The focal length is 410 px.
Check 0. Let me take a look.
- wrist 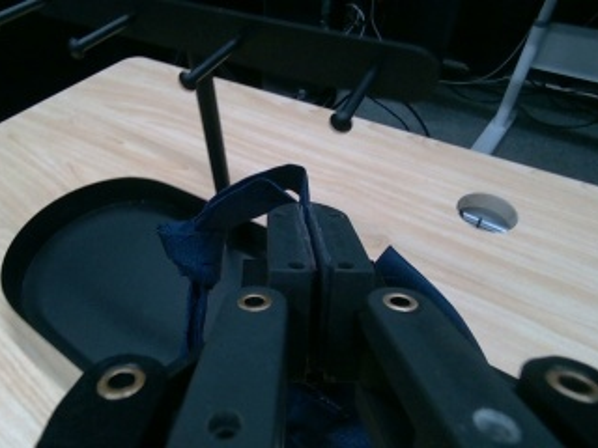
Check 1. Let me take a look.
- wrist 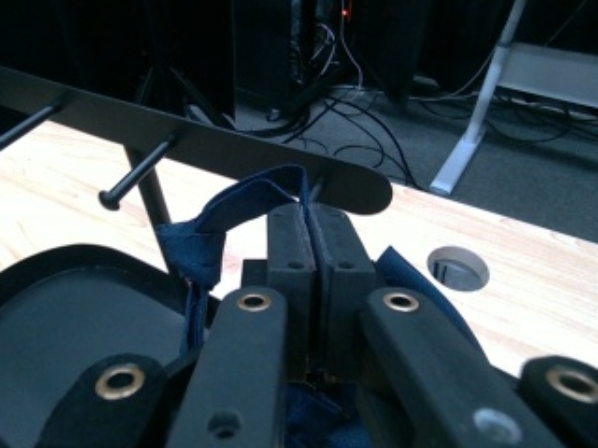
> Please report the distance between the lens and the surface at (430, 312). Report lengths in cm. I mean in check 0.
7.0 centimetres.
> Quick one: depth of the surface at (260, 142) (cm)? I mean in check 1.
14.8 centimetres.
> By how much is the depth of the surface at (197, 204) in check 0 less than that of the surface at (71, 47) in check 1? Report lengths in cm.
81.3 centimetres.
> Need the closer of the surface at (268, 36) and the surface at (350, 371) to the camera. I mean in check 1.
The surface at (350, 371).
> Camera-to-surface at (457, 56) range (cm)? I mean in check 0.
190.8 centimetres.
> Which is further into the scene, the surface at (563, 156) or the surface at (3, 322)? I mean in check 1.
The surface at (563, 156).
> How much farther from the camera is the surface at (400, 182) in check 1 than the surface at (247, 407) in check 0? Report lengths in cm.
142.3 centimetres.
